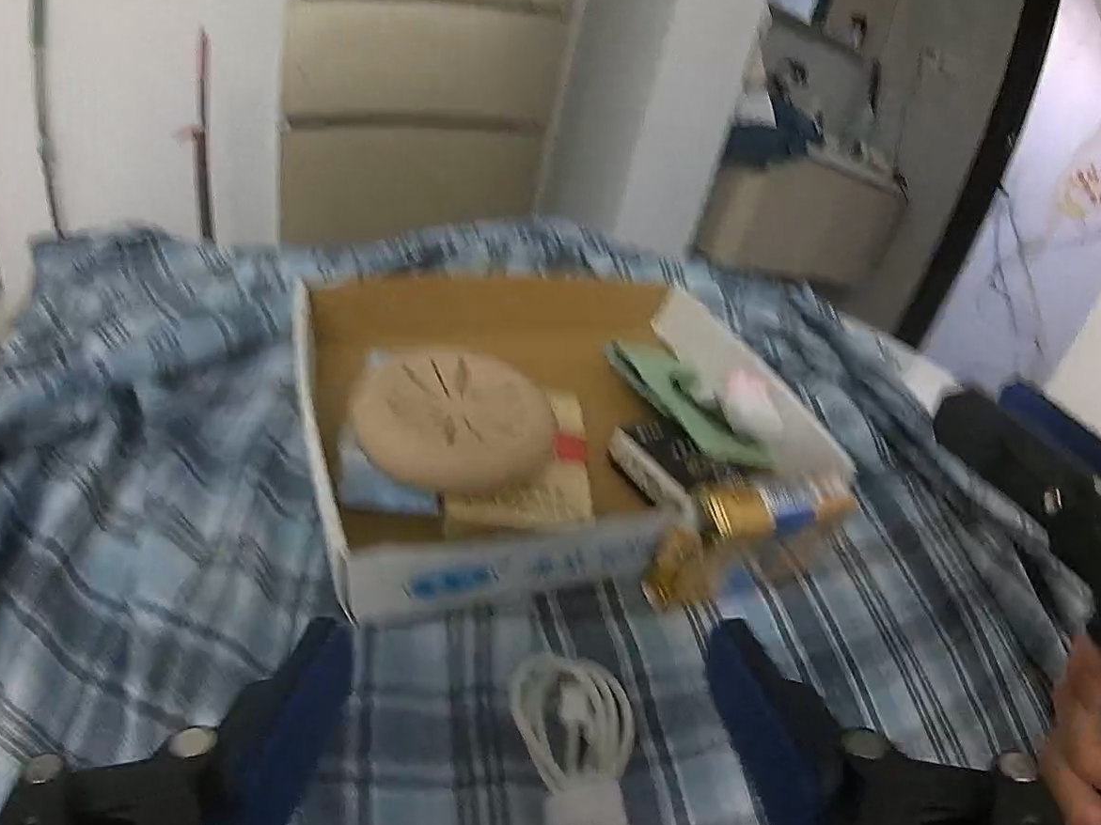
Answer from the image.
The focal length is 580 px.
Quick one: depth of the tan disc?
About 21.5 centimetres from the camera.
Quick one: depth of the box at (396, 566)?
About 17.0 centimetres from the camera.
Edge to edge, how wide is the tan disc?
Close to 7.9 centimetres.
